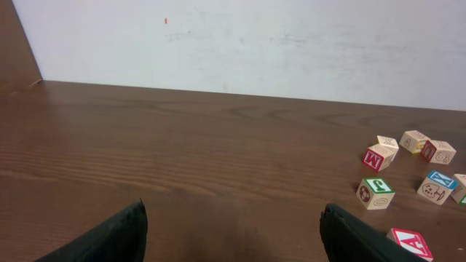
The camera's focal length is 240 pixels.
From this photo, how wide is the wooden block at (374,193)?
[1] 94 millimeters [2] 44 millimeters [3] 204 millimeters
2
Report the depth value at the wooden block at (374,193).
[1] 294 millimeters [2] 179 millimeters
1
